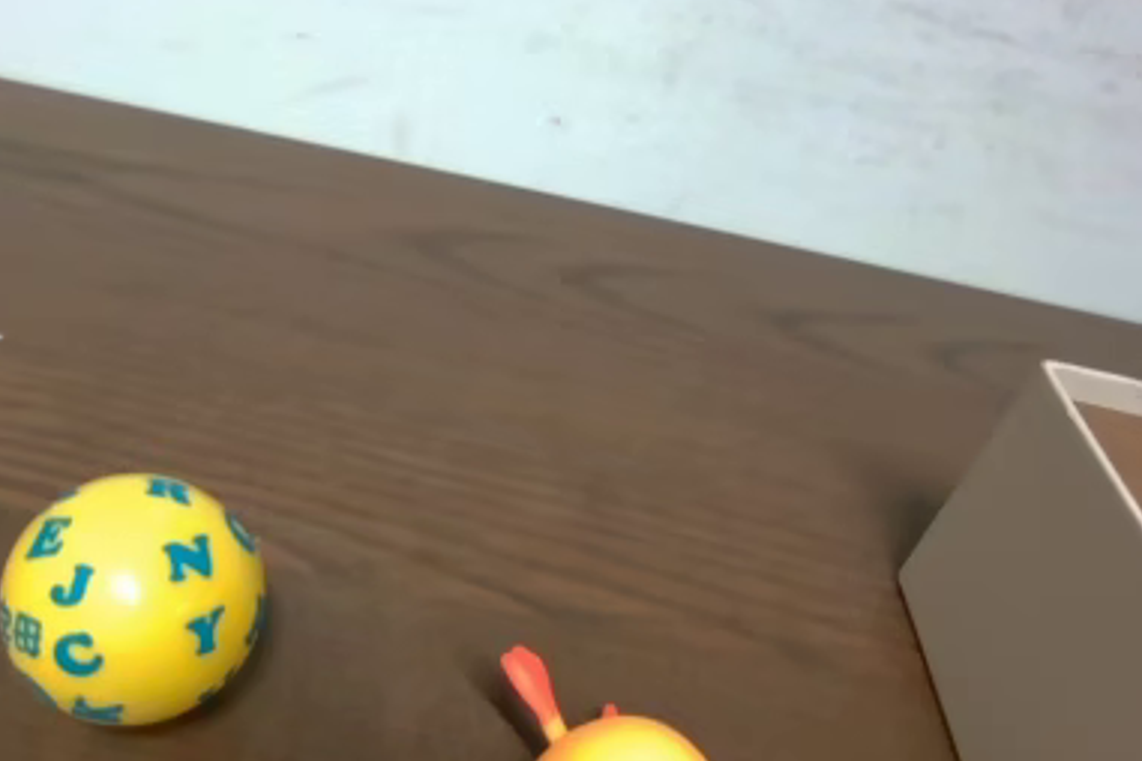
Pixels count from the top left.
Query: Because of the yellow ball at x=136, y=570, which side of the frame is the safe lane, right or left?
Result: right
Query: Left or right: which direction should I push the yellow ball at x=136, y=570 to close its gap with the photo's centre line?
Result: right
